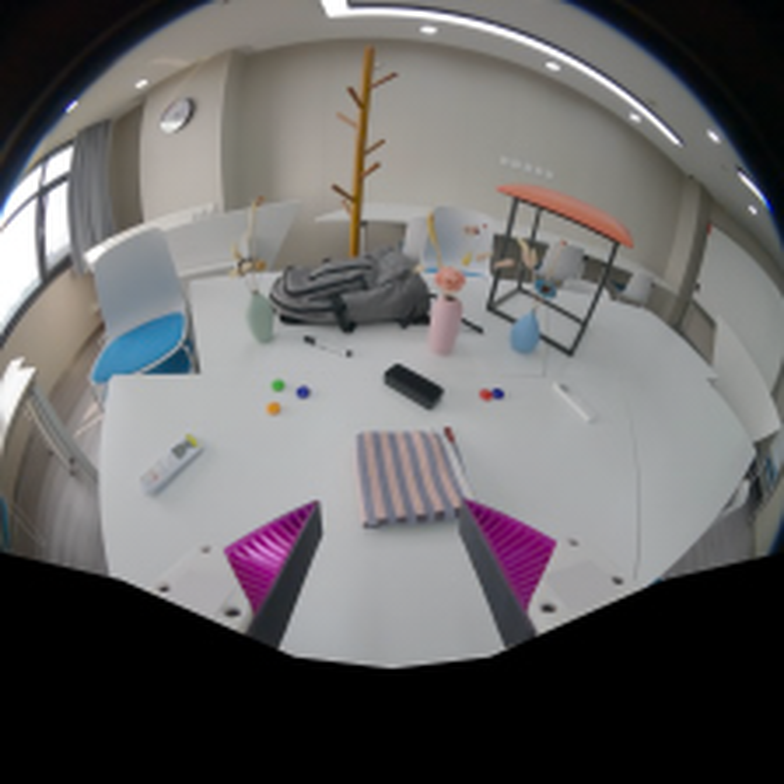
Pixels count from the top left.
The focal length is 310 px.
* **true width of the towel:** 17.8 cm.
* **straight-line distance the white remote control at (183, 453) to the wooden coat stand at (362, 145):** 123.5 cm.
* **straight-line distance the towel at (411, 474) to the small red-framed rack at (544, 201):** 76.1 cm.
